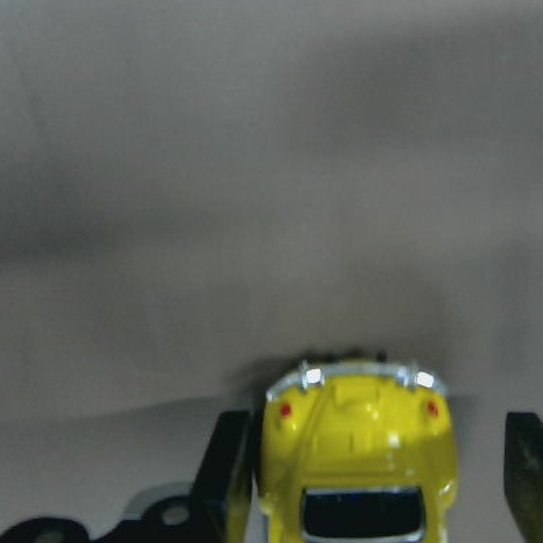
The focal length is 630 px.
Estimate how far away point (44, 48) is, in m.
0.14
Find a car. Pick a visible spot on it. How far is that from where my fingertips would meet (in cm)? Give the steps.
Where the fingertips would meet: at (375, 444), depth: about 16.0 cm
Car: at (357, 450), depth: about 14.5 cm
Ahead = object depth - fingertip depth = 14.5 - 16.0 = -1.5 cm
Right of the fingertips: about -0.5 cm
Down from the fingertips: about -0.4 cm
Distance = sqrt(ahead^2 + right^2 + down^2) = sqrt((-1.5)^2 + (-0.5)^2 + (-0.4)^2) = 1.6 cm
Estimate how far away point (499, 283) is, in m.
0.16
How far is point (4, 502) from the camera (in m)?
0.18
